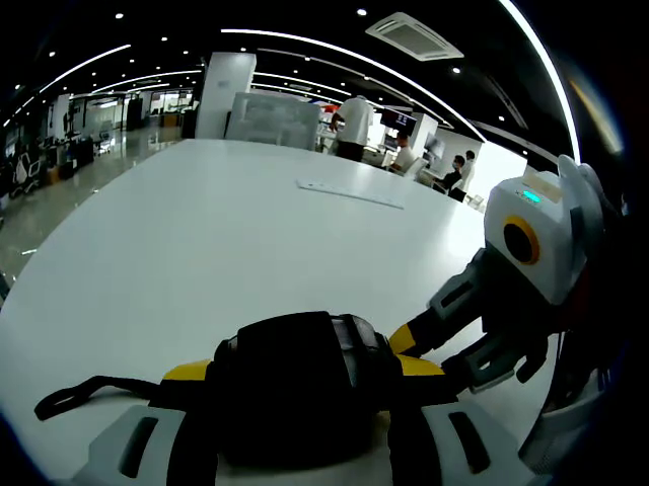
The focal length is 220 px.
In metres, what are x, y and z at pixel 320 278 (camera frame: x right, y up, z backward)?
(0.007, -0.023, -0.218)

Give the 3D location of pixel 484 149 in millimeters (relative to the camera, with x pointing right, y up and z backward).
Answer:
(4783, 3020, -4080)

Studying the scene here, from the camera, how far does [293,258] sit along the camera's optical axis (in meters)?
0.23

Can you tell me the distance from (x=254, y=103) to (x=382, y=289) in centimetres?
115.8

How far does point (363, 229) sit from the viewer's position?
0.33m

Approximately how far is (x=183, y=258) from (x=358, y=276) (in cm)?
18.8

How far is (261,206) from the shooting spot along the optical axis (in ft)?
1.05

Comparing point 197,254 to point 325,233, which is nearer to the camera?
point 197,254

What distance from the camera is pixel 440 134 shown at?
17.161ft

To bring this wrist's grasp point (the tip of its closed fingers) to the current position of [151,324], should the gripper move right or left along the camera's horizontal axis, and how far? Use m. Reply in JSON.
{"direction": "left", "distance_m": 0.131}

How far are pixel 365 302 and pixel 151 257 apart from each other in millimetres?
226

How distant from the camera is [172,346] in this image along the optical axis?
0.400 ft

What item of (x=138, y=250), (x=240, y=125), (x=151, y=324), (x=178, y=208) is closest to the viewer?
(x=151, y=324)

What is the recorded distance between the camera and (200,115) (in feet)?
9.85

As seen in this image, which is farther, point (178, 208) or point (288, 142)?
point (288, 142)

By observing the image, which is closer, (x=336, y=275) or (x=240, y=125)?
(x=336, y=275)

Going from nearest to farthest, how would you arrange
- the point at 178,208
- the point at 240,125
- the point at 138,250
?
1. the point at 138,250
2. the point at 178,208
3. the point at 240,125

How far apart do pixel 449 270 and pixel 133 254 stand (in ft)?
1.42

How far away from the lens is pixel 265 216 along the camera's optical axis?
0.973 feet

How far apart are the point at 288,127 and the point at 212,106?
3.38m

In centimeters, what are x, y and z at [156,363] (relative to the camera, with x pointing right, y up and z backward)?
(-10.9, -7.5, -10.6)

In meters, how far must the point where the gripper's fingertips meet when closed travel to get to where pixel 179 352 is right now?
0.10

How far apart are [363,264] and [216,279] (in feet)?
0.54

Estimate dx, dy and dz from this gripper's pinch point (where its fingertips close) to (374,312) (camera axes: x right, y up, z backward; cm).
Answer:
(5.5, 0.5, -8.1)

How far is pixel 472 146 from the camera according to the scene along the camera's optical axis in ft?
14.45

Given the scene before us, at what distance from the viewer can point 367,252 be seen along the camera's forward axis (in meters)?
0.28

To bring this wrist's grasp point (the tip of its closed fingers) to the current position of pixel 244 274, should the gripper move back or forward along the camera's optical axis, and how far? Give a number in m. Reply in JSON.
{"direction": "forward", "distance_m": 0.082}
